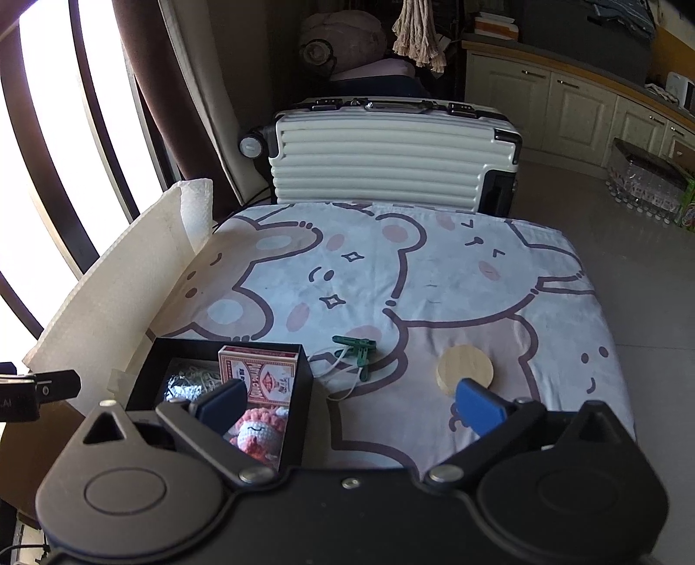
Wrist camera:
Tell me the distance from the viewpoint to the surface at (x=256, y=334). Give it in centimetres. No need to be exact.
41 cm
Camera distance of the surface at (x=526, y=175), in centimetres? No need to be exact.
108 cm
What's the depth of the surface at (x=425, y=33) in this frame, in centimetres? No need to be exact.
32 cm
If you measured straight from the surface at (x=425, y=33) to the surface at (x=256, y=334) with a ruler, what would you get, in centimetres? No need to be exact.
48 cm
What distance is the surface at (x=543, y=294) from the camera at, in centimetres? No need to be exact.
43 cm
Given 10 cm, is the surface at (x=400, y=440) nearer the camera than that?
No
